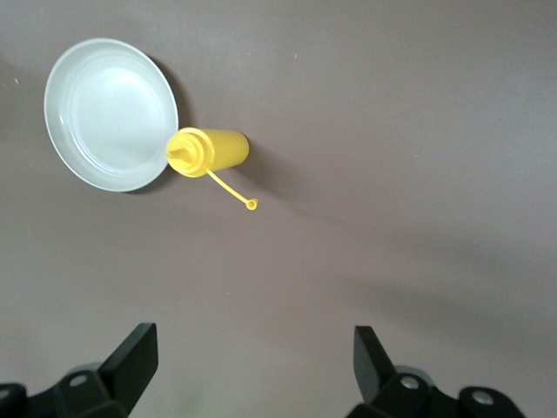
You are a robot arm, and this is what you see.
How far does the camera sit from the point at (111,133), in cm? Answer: 48 centimeters from the camera.
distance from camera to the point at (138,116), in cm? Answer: The camera is 46 centimeters from the point at (138,116).
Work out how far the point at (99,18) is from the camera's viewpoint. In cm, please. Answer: Close to 45 centimeters.
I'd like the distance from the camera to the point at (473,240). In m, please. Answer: That's 0.43 meters.
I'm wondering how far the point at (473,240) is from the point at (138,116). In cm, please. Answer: About 48 centimeters apart.
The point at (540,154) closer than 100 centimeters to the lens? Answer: Yes
